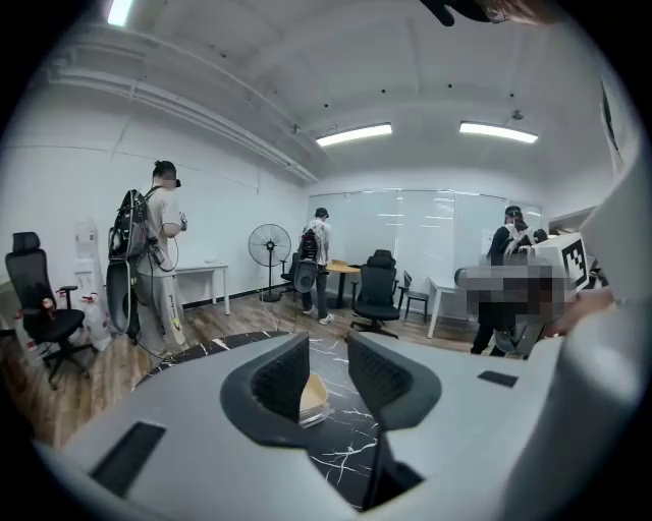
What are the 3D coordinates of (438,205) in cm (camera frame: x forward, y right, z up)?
(236.3, 205.2, 100.6)

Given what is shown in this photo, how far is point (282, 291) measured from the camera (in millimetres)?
2969

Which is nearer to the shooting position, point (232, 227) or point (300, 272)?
point (300, 272)

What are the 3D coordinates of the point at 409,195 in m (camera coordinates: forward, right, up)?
(2.615, 1.580, 1.229)

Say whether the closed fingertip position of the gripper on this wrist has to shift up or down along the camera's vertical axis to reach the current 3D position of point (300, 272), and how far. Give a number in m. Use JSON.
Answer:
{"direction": "down", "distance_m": 0.115}

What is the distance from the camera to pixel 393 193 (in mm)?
2746

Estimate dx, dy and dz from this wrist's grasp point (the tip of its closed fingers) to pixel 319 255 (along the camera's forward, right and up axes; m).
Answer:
(1.997, -0.109, 0.105)

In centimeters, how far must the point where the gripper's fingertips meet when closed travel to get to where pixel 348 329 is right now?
207.9

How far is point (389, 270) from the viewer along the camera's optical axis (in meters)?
2.021

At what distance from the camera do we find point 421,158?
242.8 cm

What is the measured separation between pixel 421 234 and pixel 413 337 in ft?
5.874

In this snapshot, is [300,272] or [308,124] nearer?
[300,272]

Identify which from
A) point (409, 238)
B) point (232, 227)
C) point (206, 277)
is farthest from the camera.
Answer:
point (409, 238)

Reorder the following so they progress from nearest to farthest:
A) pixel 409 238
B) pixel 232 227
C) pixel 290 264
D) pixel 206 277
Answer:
1. pixel 206 277
2. pixel 232 227
3. pixel 409 238
4. pixel 290 264

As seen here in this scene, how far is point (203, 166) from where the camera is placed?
1.730 m

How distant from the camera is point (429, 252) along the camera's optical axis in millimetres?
2471

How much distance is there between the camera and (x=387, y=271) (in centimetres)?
201.7

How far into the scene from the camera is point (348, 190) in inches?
124.10

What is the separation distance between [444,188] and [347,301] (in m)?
2.878

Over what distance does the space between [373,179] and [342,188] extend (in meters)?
0.692

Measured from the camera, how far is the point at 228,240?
90.30 inches

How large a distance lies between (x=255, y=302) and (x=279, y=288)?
0.861 meters

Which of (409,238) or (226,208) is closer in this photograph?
(226,208)

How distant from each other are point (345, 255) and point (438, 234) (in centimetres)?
184.3

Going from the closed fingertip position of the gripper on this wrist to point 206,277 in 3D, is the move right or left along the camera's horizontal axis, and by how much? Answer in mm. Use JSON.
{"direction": "left", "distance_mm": 1867}

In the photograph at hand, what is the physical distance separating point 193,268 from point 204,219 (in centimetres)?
89.0

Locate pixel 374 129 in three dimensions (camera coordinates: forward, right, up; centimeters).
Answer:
(169.6, 66.0, 180.5)
